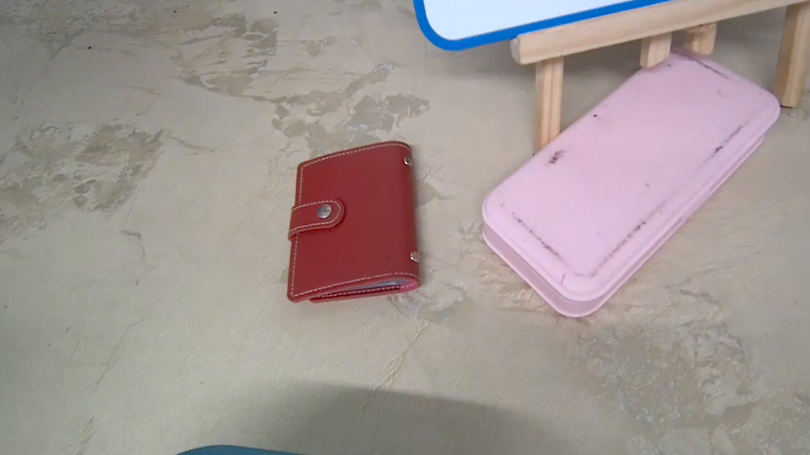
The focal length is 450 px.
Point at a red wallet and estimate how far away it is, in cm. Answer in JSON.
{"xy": [354, 246], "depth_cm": 27.8}
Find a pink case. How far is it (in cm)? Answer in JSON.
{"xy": [602, 196], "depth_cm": 26.5}
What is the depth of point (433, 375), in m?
0.253
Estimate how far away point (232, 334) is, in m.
0.275
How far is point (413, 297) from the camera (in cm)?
27.8
